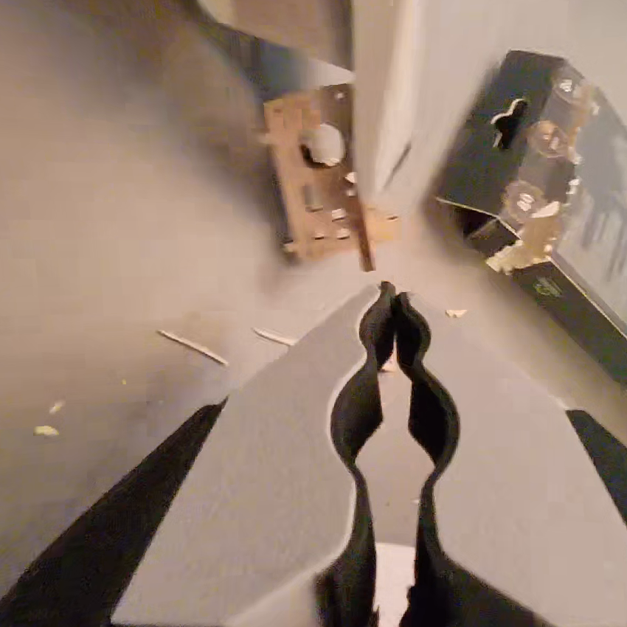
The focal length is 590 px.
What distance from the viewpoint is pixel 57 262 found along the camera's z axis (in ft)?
0.539

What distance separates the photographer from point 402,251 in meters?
0.222

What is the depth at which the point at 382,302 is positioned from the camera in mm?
126

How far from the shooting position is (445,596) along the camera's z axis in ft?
0.223

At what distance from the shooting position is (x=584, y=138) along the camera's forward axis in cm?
24.5

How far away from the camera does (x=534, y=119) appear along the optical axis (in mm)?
238

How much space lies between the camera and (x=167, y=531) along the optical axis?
0.076 meters

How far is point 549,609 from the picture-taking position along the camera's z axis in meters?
0.060
